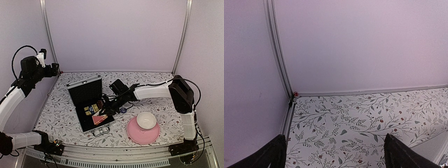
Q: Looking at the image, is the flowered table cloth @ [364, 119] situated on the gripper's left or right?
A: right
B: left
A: A
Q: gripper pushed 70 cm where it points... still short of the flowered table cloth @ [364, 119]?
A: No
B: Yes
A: A
